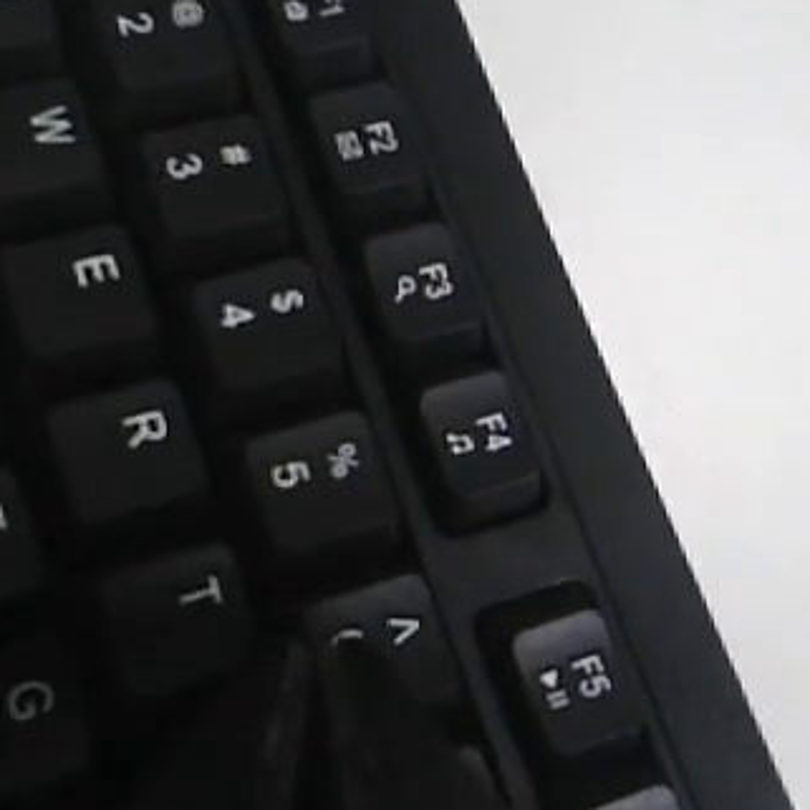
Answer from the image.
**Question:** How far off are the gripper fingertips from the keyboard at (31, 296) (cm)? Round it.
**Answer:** 6 cm

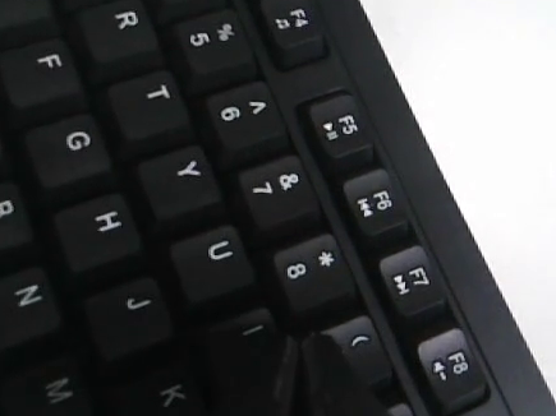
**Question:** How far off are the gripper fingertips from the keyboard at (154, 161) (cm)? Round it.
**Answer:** 6 cm

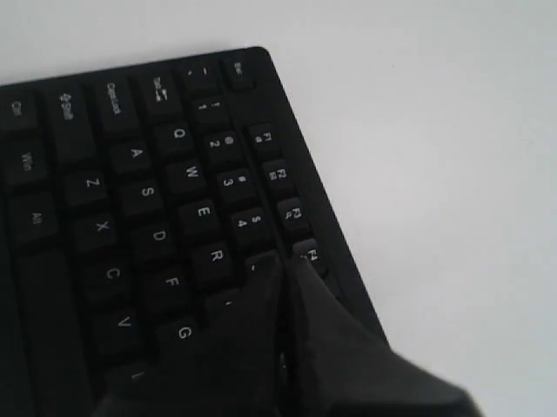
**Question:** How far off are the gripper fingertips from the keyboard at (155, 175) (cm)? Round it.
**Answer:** 9 cm

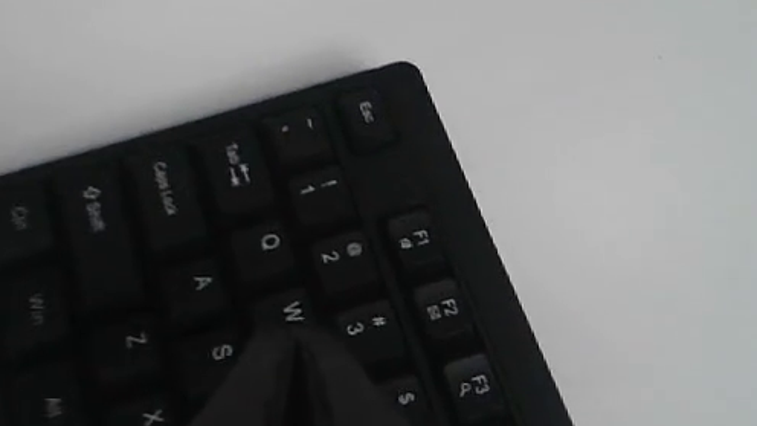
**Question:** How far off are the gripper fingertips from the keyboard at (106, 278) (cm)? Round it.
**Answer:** 8 cm

